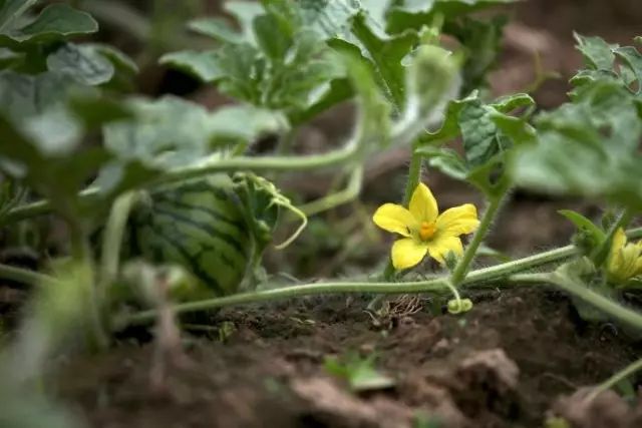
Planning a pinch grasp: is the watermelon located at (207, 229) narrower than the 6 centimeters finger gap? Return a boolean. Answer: True
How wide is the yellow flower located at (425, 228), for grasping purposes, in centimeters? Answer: 3.6 centimeters
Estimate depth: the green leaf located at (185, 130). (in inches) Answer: 16.4 inches
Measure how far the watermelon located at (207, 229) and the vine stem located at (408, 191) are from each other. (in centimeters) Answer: 8.7 centimeters
